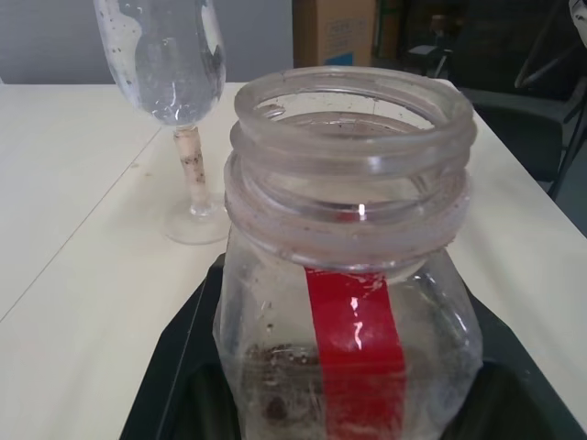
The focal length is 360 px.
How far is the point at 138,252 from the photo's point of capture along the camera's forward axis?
27.3 centimetres

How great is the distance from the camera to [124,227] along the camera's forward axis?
0.974ft

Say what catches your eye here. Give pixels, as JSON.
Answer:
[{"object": "bottle", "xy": [353, 302]}]

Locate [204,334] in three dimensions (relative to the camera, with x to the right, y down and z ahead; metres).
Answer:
(-0.016, 0.021, 0.066)

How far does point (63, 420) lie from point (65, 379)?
0.077 ft

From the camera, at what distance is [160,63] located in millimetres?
197

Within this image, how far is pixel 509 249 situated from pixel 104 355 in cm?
27.8

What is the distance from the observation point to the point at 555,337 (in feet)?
0.678

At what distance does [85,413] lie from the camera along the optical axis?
18.0 cm

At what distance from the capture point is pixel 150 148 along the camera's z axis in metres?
0.407

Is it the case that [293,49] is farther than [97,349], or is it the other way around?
[293,49]

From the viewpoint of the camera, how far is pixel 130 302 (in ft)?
0.770

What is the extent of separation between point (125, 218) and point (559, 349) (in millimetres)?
321

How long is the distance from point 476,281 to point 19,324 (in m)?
0.295

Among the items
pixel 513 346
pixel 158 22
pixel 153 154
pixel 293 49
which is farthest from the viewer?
pixel 293 49

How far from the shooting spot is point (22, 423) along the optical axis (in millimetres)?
177

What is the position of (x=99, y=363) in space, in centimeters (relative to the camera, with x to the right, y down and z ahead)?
(-11.1, 8.1, 20.2)

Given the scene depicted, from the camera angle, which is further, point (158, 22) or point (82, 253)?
point (82, 253)
